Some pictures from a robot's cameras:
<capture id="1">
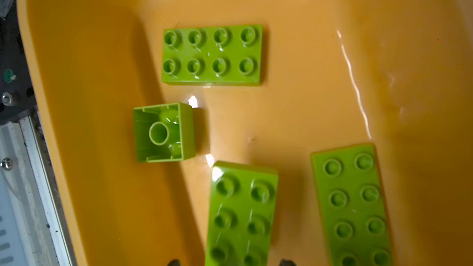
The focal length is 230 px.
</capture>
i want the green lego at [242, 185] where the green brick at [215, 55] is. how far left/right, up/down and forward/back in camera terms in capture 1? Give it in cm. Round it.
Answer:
1 cm left, then 7 cm up, then 2 cm forward.
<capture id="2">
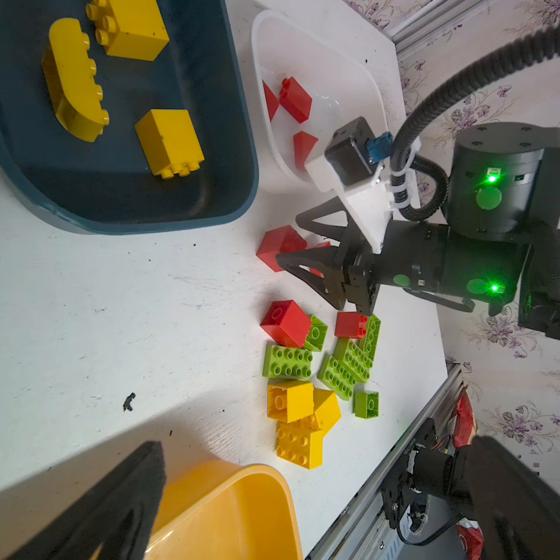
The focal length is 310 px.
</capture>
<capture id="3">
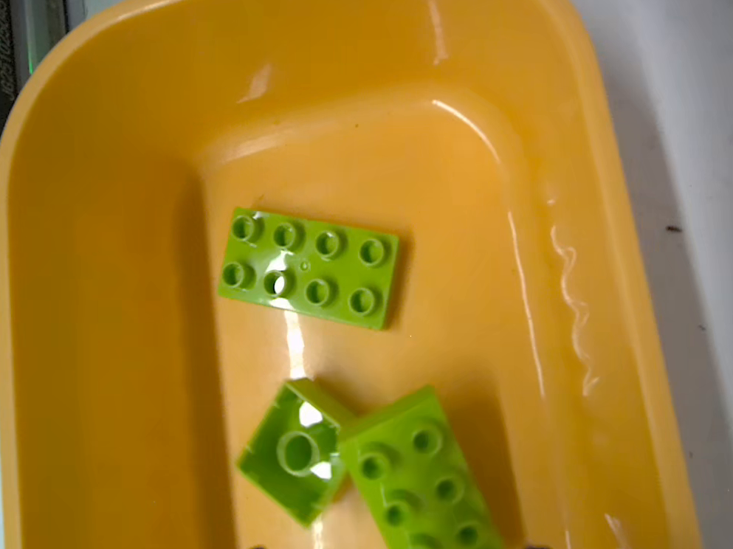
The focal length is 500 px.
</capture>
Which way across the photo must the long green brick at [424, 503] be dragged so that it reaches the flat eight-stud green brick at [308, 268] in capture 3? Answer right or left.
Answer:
Left.
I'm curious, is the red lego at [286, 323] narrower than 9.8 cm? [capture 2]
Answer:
Yes.
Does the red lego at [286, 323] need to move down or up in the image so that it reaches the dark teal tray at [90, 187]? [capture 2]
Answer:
Up.
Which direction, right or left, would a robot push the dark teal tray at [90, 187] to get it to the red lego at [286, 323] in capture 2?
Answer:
Right.
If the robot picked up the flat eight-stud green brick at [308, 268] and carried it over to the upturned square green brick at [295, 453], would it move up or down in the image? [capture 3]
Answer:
Down.
